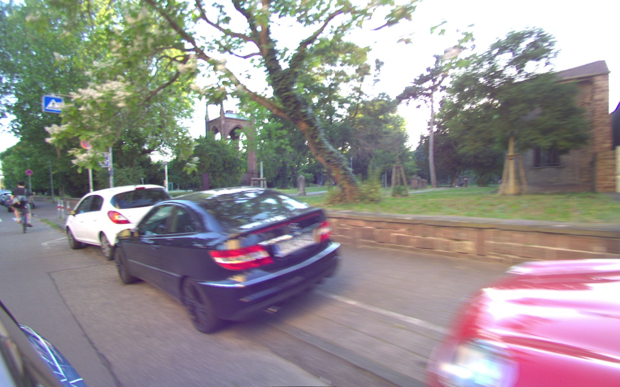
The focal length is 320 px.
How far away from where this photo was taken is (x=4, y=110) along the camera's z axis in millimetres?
28614

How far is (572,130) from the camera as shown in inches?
438

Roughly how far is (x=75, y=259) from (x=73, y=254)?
2.54ft

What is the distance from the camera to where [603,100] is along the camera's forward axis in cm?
1455

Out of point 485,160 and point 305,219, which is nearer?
point 305,219

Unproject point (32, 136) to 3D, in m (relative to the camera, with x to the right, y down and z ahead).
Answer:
(-22.75, -4.53, 26.83)

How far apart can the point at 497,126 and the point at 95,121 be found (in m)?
14.2

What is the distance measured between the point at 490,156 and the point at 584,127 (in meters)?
30.4

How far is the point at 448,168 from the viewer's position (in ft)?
141

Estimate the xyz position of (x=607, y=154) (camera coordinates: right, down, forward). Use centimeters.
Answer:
(1216, -148, 1298)

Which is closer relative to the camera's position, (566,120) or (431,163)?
(566,120)

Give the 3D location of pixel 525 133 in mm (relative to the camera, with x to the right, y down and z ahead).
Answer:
(9955, -2576, 14523)

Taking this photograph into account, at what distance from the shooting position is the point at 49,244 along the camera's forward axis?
941cm

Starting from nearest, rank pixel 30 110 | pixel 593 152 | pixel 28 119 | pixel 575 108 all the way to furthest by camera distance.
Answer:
pixel 575 108
pixel 593 152
pixel 30 110
pixel 28 119

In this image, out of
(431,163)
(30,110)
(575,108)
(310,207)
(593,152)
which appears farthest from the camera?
(431,163)

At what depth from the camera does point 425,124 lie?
45.6 m

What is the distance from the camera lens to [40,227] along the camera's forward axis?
13897 millimetres

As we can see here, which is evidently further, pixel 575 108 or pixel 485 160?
pixel 485 160

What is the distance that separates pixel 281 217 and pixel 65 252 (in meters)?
7.70

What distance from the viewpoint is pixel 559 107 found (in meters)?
11.4

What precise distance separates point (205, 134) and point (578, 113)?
3156 centimetres

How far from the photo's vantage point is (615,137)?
47.3ft

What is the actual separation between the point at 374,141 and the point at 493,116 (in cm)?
1918
